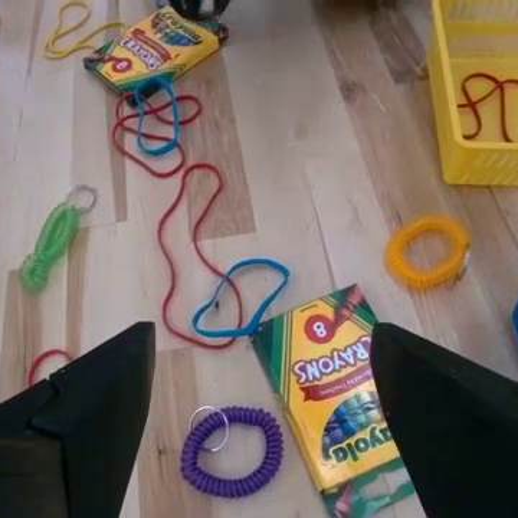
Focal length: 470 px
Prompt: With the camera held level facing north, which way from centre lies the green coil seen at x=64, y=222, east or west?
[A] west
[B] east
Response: [A]

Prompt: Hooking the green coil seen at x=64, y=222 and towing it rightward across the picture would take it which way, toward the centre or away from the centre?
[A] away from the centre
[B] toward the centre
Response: [B]

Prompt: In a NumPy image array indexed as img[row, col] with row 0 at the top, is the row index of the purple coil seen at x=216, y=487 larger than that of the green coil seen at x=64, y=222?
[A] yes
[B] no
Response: [A]

